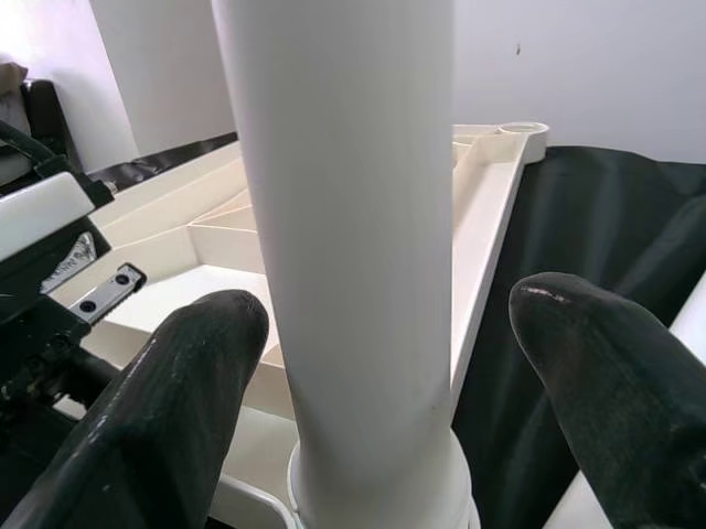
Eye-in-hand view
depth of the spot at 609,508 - 6.9 centimeters
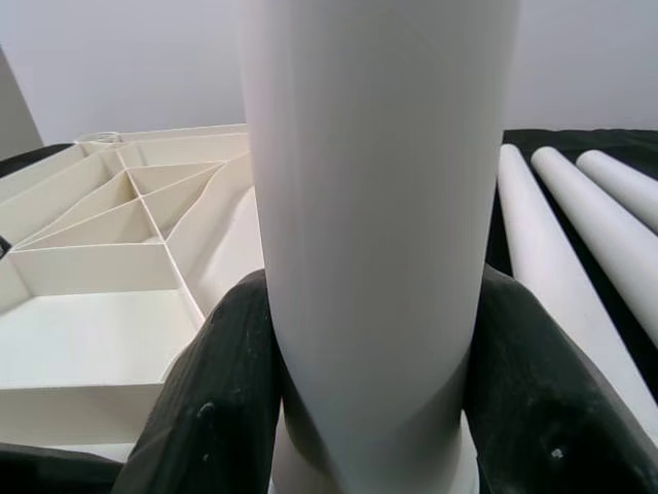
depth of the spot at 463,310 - 6.2 centimeters
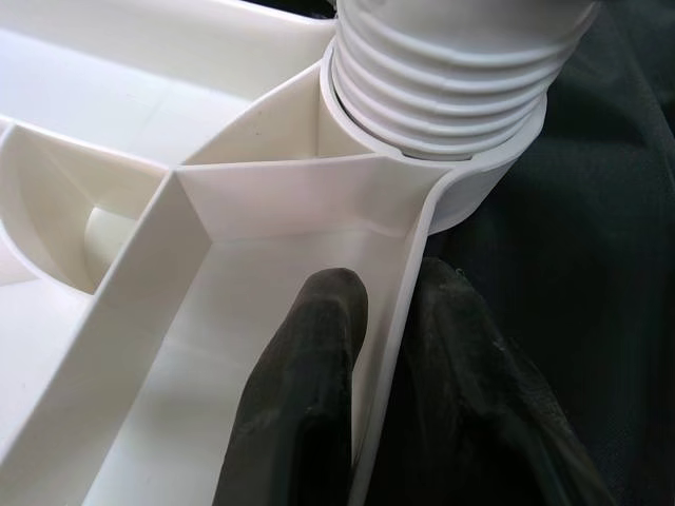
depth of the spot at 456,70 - 7.4 centimeters
